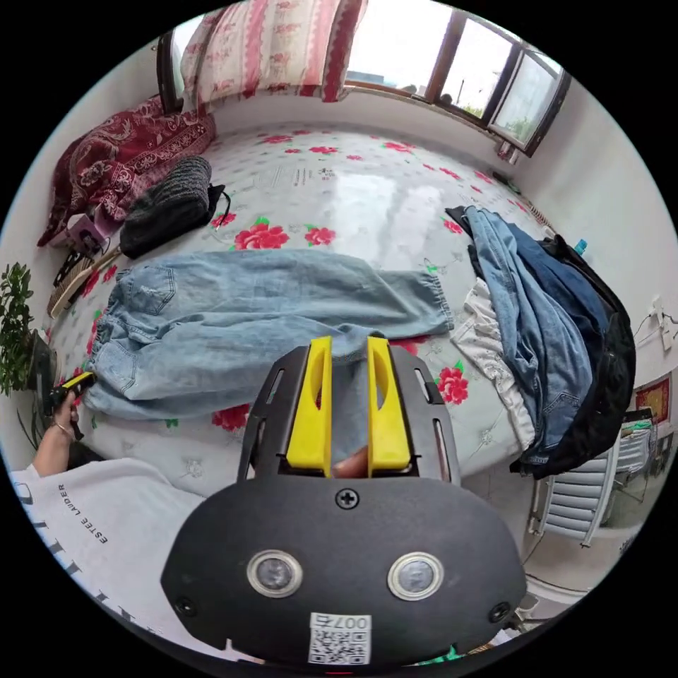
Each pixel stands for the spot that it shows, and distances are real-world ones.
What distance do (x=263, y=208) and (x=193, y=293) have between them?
0.357 meters

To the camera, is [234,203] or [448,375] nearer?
[448,375]

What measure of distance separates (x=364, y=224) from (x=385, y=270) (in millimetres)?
213

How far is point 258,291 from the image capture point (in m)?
0.412

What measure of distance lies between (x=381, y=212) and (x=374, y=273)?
1.078 feet

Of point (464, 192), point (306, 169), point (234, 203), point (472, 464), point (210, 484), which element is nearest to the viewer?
point (210, 484)

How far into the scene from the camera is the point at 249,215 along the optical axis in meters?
0.508

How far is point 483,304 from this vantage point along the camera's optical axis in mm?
465

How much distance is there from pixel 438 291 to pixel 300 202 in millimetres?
514

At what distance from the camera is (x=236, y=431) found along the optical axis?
0.309 metres

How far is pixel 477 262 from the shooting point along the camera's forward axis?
1.710 ft

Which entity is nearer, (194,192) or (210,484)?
(210,484)

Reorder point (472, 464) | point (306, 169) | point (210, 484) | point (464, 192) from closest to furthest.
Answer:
point (210, 484) < point (472, 464) < point (306, 169) < point (464, 192)

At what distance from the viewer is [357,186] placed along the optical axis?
61.9 cm

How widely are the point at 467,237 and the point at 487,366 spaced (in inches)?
19.77

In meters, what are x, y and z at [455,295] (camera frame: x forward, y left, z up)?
(0.467, -0.304, 0.133)

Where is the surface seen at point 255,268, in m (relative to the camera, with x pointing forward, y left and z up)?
(0.426, 0.204, 0.184)

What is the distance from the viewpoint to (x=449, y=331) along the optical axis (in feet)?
1.397

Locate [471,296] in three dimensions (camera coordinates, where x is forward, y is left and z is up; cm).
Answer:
(46.8, -36.0, 13.4)

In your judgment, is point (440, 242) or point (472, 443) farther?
point (440, 242)

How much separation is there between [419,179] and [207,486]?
1.341m

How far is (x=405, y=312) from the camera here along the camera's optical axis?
41.2cm

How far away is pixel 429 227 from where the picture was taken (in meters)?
0.568
